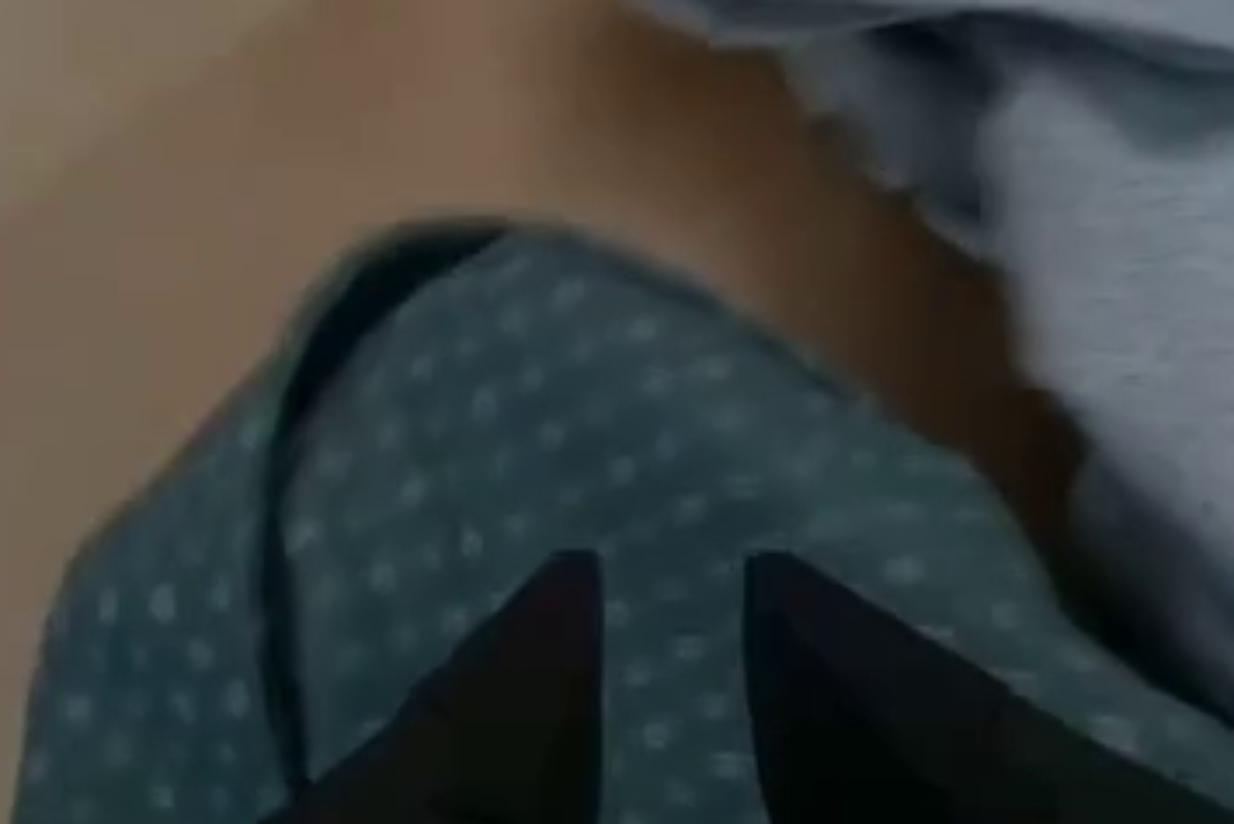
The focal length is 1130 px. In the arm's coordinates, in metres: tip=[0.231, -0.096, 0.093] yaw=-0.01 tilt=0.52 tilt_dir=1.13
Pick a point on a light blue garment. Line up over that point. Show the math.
Light blue garment: at (1232, 26)
Spot straight below the gripper: (507, 585)
Offset right in the image ≈ 0.082 m
Offset up in the image ≈ 0.075 m
Image right, in the arm's axes = (cos(yaw), sin(yaw)) = (cos(-0.01), sin(-0.01)) = (1.000, -0.010)
Image up, in the arm's axes = (-sin(yaw), cos(yaw)) = (0.010, 1.000)
Move = offset right * image right + offset up * image up = 0.082 * (1.000, -0.010) + 0.075 * (0.010, 1.000) = (0.083, 0.074) m
Target = tip + move = (0.231, -0.096) + (0.083, 0.074) = (0.314, -0.022) m
Length of the move = sqrt(0.083^2 + 0.074^2) = 0.111 m
Lined up before moving (within 0.02 m)? 0.111 >= 0.02, so no
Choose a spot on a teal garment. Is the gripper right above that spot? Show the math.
Teal garment: at (512, 405)
Spot straight below the gripper: (507, 585)
Offset right in the image ≈ -0.010 m
Offset up in the image ≈ 0.025 m
Image right, in the arm's axes = (cos(yaw), sin(yaw)) = (cos(-0.01), sin(-0.01)) = (1.000, -0.010)
Image up, in the arm's axes = (-sin(yaw), cos(yaw)) = (0.010, 1.000)
Move = offset right * image right + offset up * image up = -0.010 * (1.000, -0.010) + 0.025 * (0.010, 1.000) = (-0.010, 0.025) m
Target = tip + move = (0.231, -0.096) + (-0.010, 0.025) = (0.221, -0.071) m
Length of the move = sqrt((-0.010)^2 + 0.025^2) = 0.027 m
Lined up (within 0.02 m)? 0.027 >= 0.02, so no
